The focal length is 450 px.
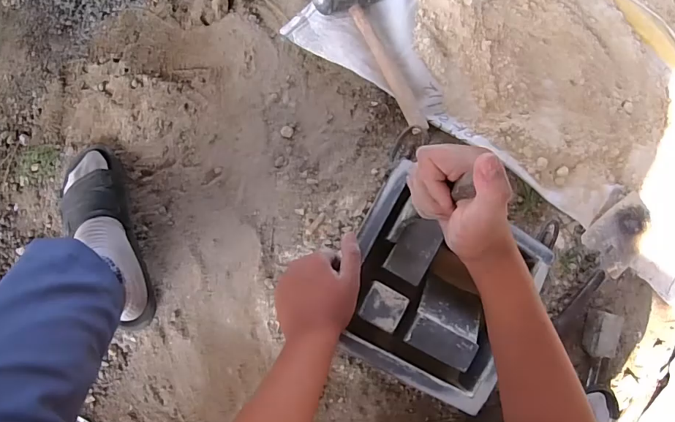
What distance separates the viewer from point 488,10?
0.677 m

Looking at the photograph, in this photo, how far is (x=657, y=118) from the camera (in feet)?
2.300

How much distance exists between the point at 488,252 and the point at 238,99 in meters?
0.472

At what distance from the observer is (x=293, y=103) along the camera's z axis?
2.255ft

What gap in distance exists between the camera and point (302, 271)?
0.495m

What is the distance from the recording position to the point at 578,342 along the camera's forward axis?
66.4 centimetres

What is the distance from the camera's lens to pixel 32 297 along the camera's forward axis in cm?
35.1

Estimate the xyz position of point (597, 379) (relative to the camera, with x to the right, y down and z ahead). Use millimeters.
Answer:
(454, 275, 649)

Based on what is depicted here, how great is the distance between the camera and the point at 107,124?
2.155ft

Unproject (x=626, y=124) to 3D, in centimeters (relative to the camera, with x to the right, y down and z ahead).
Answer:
(52.2, -18.8, 70.3)

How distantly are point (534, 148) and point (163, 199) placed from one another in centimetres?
58.1

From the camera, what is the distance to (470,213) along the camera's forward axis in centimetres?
31.6

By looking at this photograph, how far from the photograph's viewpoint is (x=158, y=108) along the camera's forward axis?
2.183ft

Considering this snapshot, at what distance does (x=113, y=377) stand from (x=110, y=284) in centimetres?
23.1

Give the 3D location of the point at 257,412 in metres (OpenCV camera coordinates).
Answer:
(-0.071, 0.167, 0.350)

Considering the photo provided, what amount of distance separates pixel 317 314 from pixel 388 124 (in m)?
0.333
